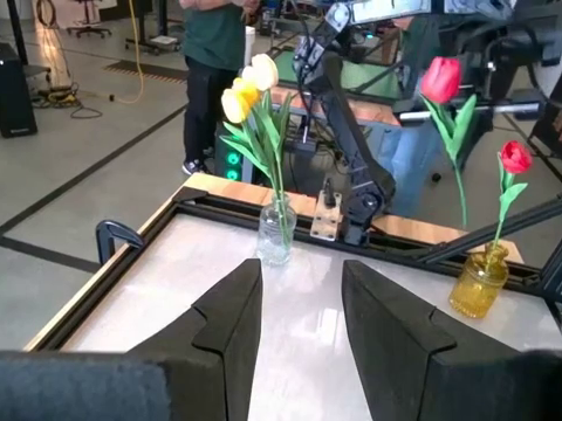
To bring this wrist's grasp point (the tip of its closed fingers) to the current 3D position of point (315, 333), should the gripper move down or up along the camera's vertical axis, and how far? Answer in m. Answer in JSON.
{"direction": "down", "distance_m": 0.167}

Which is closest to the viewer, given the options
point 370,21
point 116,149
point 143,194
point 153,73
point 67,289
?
point 370,21

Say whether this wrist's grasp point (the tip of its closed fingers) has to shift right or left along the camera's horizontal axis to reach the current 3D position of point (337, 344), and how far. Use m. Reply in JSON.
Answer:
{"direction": "right", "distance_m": 0.076}

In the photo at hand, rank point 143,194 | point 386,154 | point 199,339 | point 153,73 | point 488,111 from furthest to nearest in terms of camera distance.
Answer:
point 153,73 → point 143,194 → point 386,154 → point 488,111 → point 199,339

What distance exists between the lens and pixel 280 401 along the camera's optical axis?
18.72 inches

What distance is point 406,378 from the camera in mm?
68

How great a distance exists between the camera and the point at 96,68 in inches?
190.75

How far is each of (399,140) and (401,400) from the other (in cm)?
197.2

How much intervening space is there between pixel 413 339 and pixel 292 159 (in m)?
2.60

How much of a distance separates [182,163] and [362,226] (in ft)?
8.03

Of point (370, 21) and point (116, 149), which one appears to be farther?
point (116, 149)

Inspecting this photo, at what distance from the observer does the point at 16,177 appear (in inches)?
98.27

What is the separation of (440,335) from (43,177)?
298.4 cm

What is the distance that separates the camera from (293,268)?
69.5cm

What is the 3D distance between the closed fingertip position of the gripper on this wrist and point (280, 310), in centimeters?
51.5

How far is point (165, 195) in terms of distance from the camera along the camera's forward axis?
8.268ft

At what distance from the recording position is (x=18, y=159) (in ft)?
8.85

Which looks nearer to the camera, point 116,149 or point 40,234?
point 40,234

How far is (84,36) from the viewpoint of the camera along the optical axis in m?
5.76

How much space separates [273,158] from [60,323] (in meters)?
0.39

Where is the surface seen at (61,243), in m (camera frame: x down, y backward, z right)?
(0.178, -1.982, -1.172)

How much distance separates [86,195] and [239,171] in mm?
1001

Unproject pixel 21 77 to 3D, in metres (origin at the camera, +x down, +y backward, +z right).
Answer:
(-1.025, -2.853, -2.000)

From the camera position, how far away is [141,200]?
7.969ft

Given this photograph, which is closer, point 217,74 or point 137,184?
point 217,74

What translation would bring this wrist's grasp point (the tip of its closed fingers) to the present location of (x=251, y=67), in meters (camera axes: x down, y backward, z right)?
(-0.220, -0.418, -0.049)

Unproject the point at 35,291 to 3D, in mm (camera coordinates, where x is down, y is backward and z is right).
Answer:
(372, -1689, -1122)
